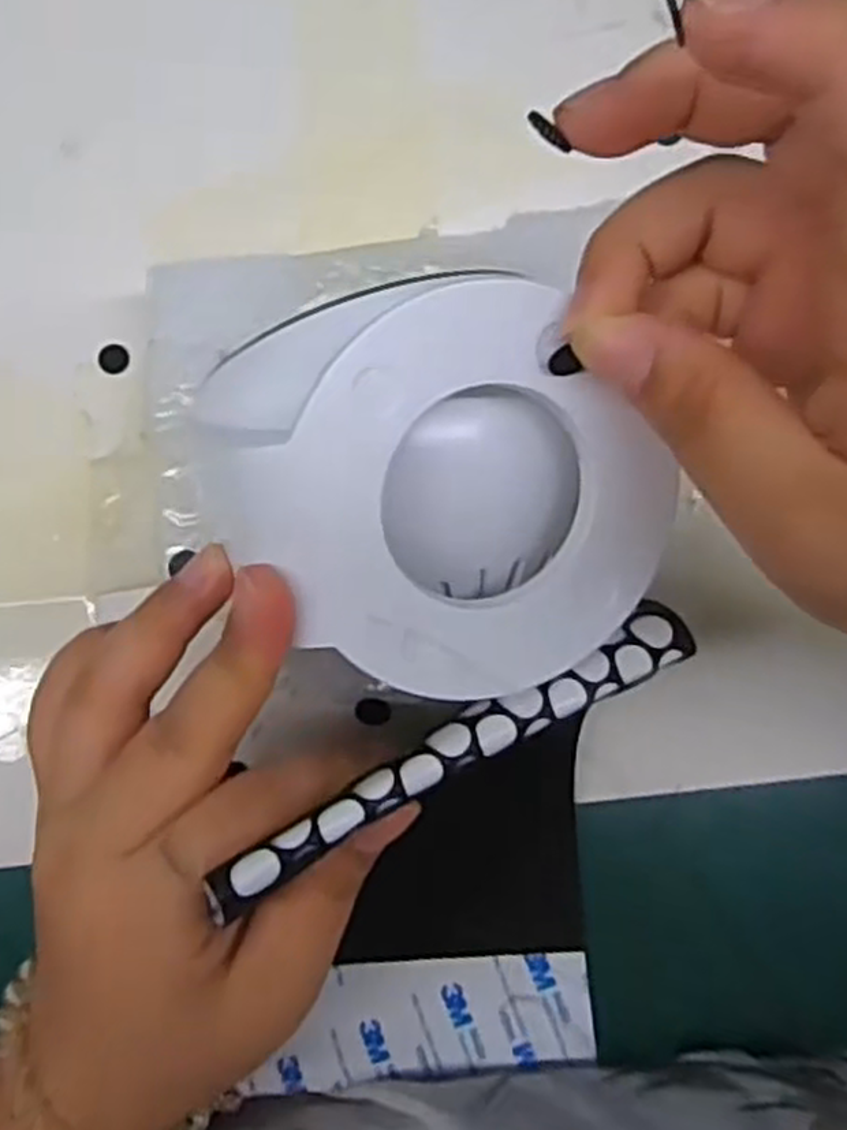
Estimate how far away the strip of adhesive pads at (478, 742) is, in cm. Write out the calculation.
Edge pixels: (205, 898), (680, 621)
Physical size ≈ 11.6 cm
Size in the image = √((680 - 205)² + (898 - 621)²) = 550 px
Focal length ≈ 990 px
Distance = focal length · physical size / size in the image = 990 · 11.6 / 550 = 20.9 cm
